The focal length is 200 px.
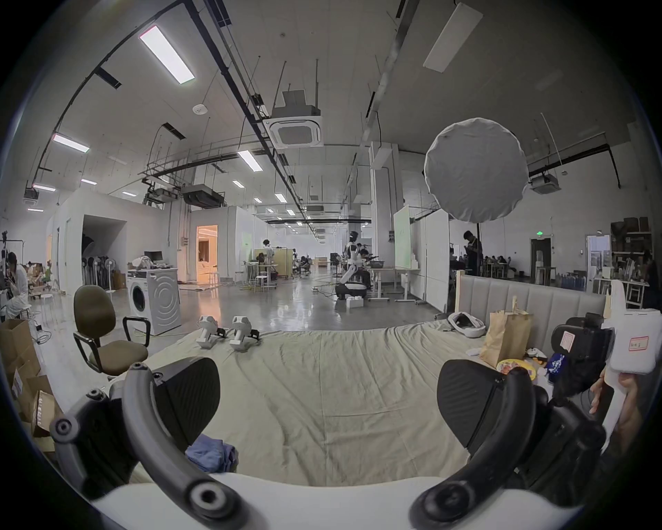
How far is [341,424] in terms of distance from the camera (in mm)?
454

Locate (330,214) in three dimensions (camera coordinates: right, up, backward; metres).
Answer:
(-0.008, 2.070, -7.724)

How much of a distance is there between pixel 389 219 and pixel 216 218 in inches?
248.34

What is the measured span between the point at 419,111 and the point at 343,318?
18.361 feet

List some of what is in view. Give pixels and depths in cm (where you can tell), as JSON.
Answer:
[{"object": "washing machine", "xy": [153, 301]}, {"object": "crumpled blue cloth", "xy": [211, 454]}, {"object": "round white lamp diffuser", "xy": [475, 169], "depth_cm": 102.1}, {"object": "olive office chair", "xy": [103, 333]}]

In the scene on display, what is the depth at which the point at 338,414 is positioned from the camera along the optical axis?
499mm

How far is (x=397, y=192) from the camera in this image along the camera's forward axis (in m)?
6.145

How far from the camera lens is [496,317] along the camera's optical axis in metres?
0.647

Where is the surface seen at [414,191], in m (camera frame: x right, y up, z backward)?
(3.072, 2.738, -6.499)

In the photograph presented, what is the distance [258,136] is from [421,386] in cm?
467.9

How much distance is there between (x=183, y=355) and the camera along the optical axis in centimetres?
76.0

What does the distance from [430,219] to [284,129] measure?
3.150 metres

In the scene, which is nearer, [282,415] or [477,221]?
[282,415]

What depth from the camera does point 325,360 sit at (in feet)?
2.849

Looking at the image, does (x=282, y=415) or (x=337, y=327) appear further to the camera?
(x=337, y=327)

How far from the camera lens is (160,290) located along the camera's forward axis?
6.066 feet

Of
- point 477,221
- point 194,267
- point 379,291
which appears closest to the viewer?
point 477,221

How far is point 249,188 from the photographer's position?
7.188m
